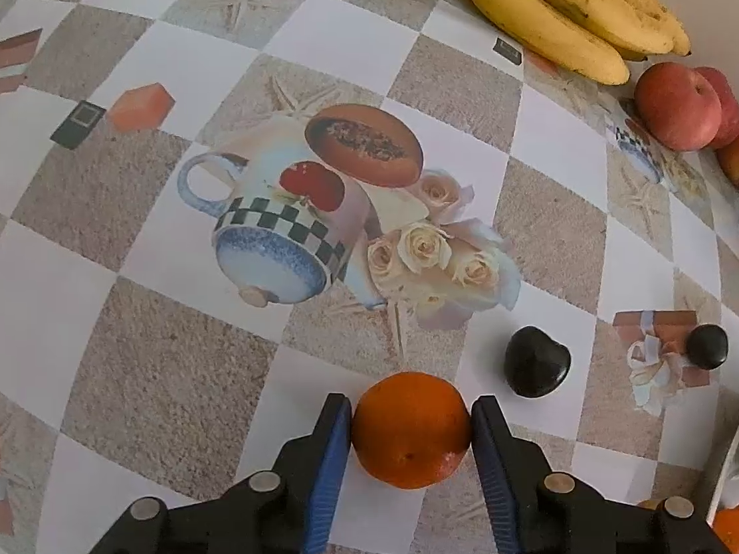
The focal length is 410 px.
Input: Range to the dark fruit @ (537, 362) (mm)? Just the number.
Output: 146
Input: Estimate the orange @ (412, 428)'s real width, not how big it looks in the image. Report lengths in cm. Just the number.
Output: 3
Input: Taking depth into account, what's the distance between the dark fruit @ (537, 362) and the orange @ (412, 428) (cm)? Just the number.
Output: 6
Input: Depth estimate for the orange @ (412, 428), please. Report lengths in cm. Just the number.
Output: 11
